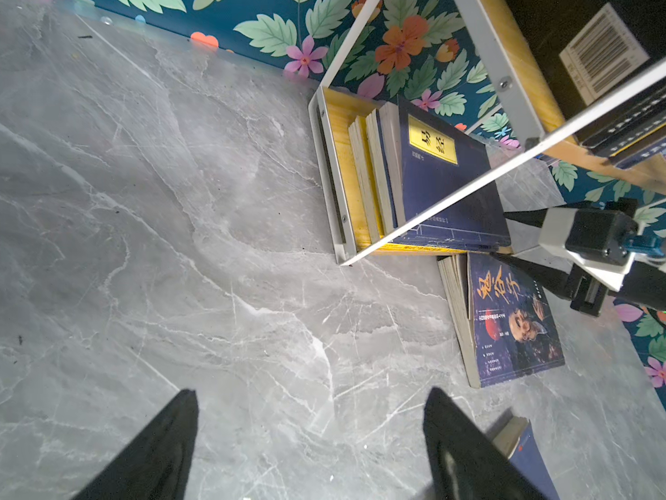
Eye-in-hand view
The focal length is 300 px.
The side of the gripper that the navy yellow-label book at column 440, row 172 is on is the right.
